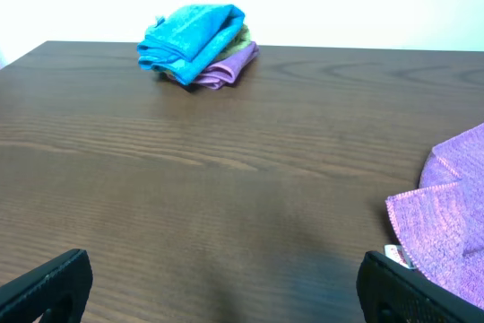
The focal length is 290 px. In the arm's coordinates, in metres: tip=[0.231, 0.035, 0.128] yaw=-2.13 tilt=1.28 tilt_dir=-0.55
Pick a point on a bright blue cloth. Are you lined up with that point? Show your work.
Bright blue cloth: at (186, 39)
Going straight down, the gripper lands: below the image
Gap right in the image ≈ -0.051 m
Gap up in the image ≈ 0.361 m
Image right, in the arm's axes = (cos(yaw), sin(yaw)) = (cos(-2.13), sin(-2.13)) = (-0.531, -0.848)
Image up, in the arm's axes = (-sin(yaw), cos(yaw)) = (0.848, -0.531)
Move = gap right × image right + gap up × image up = -0.051 × (-0.531, -0.848) + 0.361 × (0.848, -0.531) = (0.333, -0.148) m
New position = tip + move = (0.231, 0.035) + (0.333, -0.148) = (0.564, -0.113) m
Length of the move = √(0.333² + (-0.148)²) = 0.364 m
Lined up (within 0.02 m)? 0.364 ≥ 0.02, so no
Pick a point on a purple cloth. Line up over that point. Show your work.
Purple cloth: at (220, 73)
Going straight down, the gripper lands: below the image
Gap right in the image ≈ -0.006 m
Gap up in the image ≈ 0.369 m
Image right, in the arm's axes = (cos(yaw), sin(yaw)) = (cos(-2.13), sin(-2.13)) = (-0.531, -0.848)
Image up, in the arm's axes = (-sin(yaw), cos(yaw)) = (0.848, -0.531)
Move = gap right × image right + gap up × image up = -0.006 × (-0.531, -0.848) + 0.369 × (0.848, -0.531) = (0.316, -0.191) m
New position = tip + move = (0.231, 0.035) + (0.316, -0.191) = (0.547, -0.156) m
Length of the move = √(0.316² + (-0.191)²) = 0.369 m
Already lined up (within 0.02 m)? 0.369 ≥ 0.02, so no
